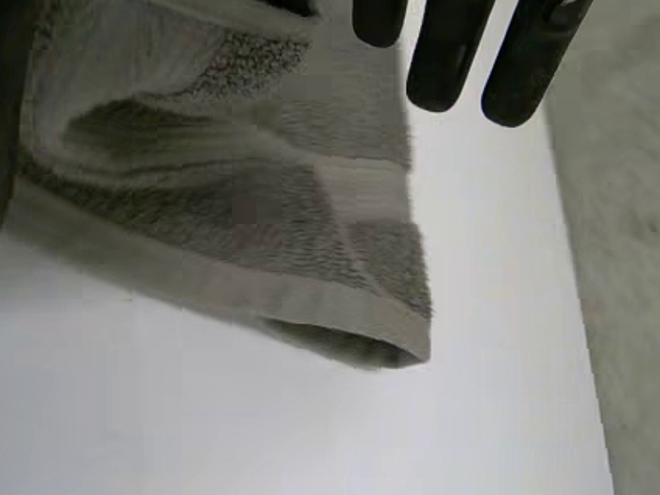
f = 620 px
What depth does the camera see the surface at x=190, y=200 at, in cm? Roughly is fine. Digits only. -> 22
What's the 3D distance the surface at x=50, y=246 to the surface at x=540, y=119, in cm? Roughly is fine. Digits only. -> 58
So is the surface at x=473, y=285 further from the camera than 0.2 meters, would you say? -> Yep
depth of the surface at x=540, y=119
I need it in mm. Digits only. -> 659
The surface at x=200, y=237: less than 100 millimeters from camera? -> Nope
